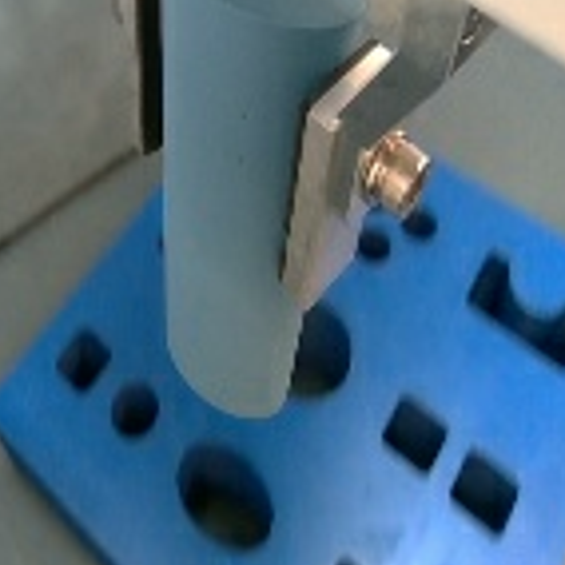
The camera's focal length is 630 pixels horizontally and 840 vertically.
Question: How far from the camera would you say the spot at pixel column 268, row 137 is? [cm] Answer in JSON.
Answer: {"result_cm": 12.7}

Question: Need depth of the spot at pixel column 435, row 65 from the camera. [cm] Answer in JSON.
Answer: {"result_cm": 11.0}

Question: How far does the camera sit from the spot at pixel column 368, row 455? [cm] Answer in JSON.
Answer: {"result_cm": 27.4}

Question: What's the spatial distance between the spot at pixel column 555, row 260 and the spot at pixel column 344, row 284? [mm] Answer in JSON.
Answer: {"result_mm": 104}

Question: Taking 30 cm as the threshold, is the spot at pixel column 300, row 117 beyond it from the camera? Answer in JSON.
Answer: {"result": false}

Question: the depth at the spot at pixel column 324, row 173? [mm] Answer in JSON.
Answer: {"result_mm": 119}

